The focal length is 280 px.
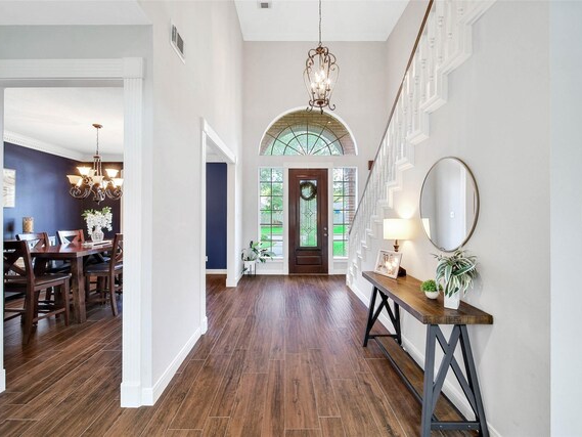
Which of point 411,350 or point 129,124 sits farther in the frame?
point 411,350

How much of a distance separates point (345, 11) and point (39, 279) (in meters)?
6.92

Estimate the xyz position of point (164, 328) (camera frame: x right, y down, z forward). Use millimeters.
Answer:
(-999, 861, 2173)

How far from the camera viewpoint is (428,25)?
2.46m

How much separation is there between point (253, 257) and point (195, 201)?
3384 mm

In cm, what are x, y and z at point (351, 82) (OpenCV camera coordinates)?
(139, -316, 654)

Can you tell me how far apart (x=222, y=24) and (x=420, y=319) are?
4.71 metres

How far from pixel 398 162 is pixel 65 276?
166 inches

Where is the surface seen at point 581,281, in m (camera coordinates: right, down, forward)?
(1.39, 0.30, 1.38)

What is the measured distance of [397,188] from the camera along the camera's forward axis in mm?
3077

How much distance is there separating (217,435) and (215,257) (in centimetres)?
480

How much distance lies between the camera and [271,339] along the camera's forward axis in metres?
3.04

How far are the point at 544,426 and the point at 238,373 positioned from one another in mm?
1975

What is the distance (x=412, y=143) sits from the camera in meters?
2.71

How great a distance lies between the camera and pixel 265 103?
21.1 feet

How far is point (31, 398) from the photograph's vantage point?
2.03 m

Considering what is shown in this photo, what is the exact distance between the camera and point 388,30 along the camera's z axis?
20.6ft

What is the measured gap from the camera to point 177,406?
76.7 inches

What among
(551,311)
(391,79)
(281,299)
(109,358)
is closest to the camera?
(551,311)

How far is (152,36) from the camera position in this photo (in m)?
1.94

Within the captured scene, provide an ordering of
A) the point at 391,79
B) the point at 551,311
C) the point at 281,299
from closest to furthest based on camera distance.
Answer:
1. the point at 551,311
2. the point at 281,299
3. the point at 391,79

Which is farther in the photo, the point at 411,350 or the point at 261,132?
the point at 261,132

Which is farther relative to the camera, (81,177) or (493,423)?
(81,177)
